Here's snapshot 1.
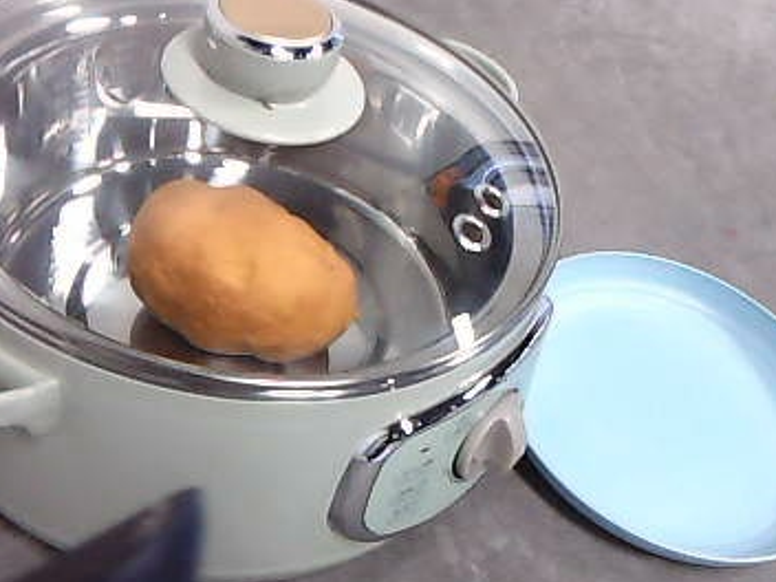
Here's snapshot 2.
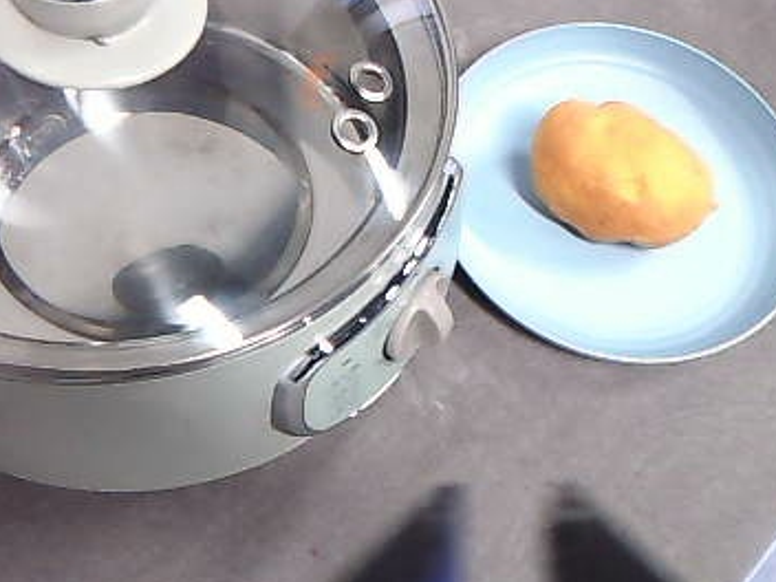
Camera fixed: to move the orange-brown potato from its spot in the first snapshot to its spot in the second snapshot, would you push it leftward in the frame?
no
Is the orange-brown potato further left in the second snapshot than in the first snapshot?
no
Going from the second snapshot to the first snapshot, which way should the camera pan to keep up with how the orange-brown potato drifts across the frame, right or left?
left
